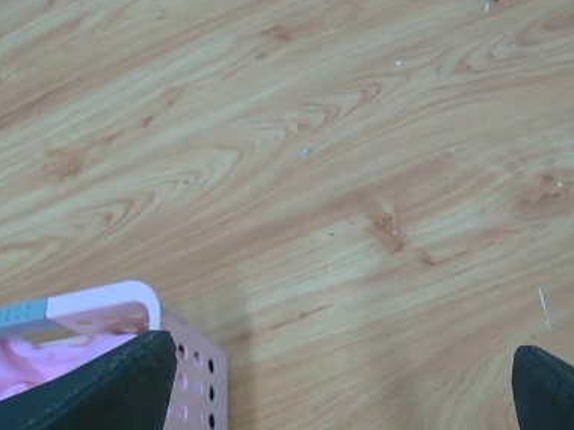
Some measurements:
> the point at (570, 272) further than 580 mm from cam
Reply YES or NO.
NO.
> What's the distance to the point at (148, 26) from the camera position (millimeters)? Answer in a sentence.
The image puts the point at (148, 26) at a depth of 499 mm.
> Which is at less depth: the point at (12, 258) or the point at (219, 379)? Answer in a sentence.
Of the point at (12, 258) and the point at (219, 379), the shallower in depth is the point at (219, 379).
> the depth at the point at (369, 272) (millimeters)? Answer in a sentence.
Along the camera's viewing axis, the point at (369, 272) is 329 mm out.
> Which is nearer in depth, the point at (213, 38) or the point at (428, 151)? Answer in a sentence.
Depth-wise, of the point at (213, 38) and the point at (428, 151), the nearer is the point at (428, 151).
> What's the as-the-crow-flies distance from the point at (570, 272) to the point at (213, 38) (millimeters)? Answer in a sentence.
The distance from the point at (570, 272) to the point at (213, 38) is 310 mm.
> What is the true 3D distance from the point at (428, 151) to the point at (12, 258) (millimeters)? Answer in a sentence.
The distance separating the point at (428, 151) and the point at (12, 258) is roughly 308 mm.
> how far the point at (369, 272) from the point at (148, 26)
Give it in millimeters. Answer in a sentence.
The Euclidean distance from the point at (369, 272) to the point at (148, 26) measures 294 mm.
